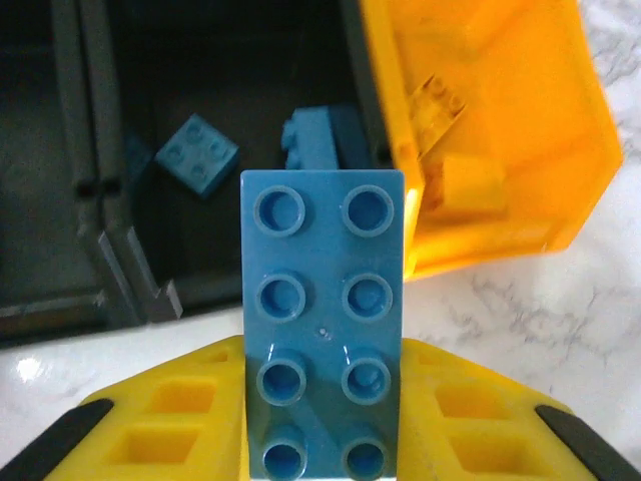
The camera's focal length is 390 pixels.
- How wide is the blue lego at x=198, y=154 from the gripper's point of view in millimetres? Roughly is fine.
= 34
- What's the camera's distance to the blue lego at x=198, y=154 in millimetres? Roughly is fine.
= 212
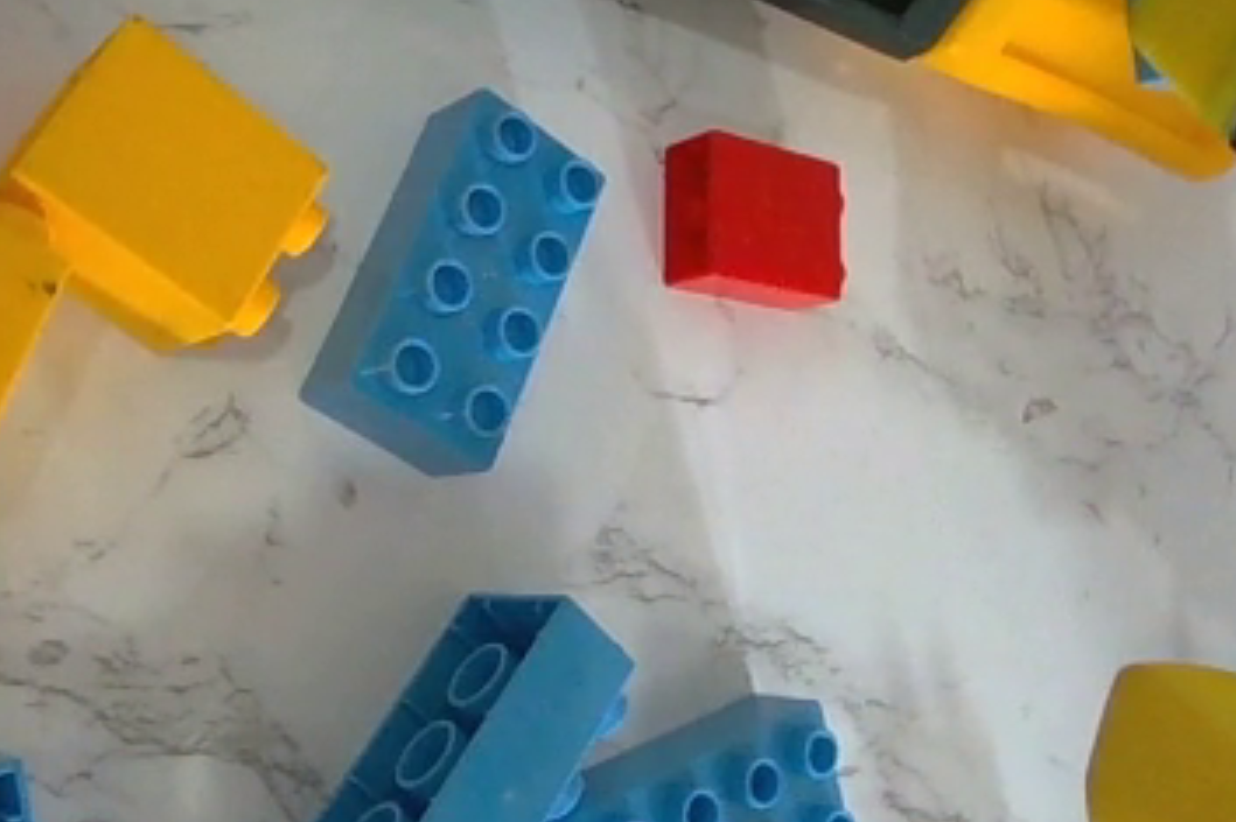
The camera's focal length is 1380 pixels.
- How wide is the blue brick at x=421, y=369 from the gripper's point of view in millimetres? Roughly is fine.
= 35
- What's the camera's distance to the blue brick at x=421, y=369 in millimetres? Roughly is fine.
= 232
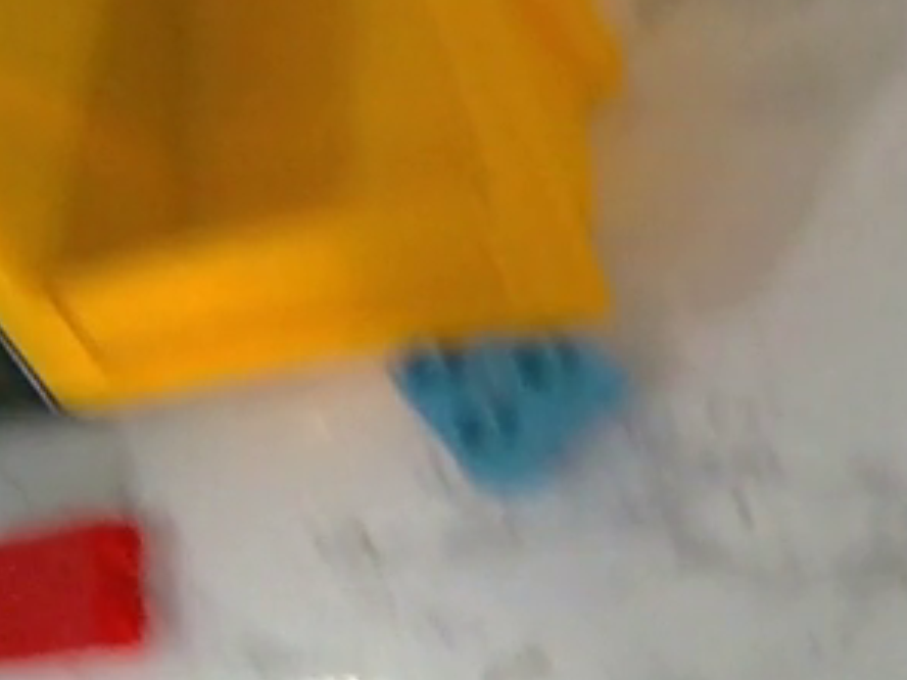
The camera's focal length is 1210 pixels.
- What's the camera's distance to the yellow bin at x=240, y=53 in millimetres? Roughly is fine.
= 282
